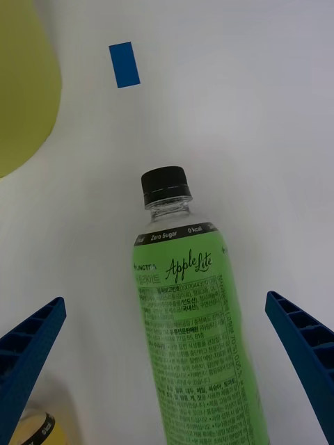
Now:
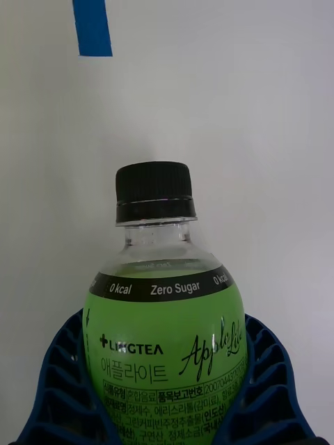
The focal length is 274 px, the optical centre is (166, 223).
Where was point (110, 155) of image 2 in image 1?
[145, 155]
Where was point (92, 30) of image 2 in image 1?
[124, 68]
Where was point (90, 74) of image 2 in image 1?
[126, 99]
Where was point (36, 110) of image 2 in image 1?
[92, 132]
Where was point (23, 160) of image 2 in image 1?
[87, 167]
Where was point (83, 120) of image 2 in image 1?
[124, 134]
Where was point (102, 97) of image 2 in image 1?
[136, 115]
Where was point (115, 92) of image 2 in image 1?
[144, 109]
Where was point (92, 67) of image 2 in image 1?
[126, 95]
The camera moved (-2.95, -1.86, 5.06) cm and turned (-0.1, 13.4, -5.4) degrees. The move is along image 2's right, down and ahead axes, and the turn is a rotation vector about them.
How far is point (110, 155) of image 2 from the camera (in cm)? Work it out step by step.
Same point in image 1: (145, 155)
Lens distortion: small
Corrected for the turn = (145, 155) rotated by (0.1, -13.4, 5.4) degrees = (85, 147)
Shift in x = 85 - 110 = -25 px
Pixels from centre = 85 - 166 = -81 px
Depth = (focal length * move right - pixels from centre * move ahead) / shift = (274 * (-2.95) - (-81) * 5.06) / (-25) = (-808.3 - (-409.86)) / (-25) = -398.44 / (-25) = 15.9 cm
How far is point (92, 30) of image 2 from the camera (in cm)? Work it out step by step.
Same point in image 1: (124, 68)
Lens distortion: small
Corrected for the turn = (124, 68) rotated by (0.1, -13.4, 5.4) degrees = (71, 51)
Shift in x = 71 - 92 = -21 px
Pixels from centre = 71 - 166 = -95 px
Depth = (focal length * move right - pixels from centre * move ahead) / shift = (274 * (-2.95) - (-95) * 5.06) / (-21) = (-808.3 - (-480.7)) / (-21) = -327.6 / (-21) = 15.6 cm
